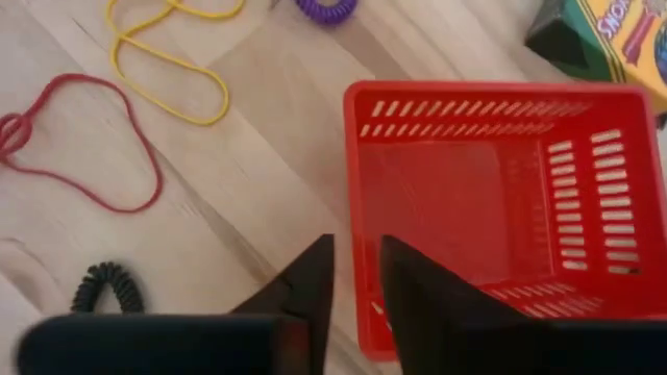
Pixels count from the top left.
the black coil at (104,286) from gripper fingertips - 13.8 centimetres.
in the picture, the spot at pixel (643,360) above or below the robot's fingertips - Below.
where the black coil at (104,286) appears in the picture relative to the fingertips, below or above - Below.
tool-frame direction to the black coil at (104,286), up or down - Down.
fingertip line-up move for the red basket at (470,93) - Right: 5.2 centimetres and up: 4.4 centimetres.
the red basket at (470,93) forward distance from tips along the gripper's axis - 6.2 centimetres.
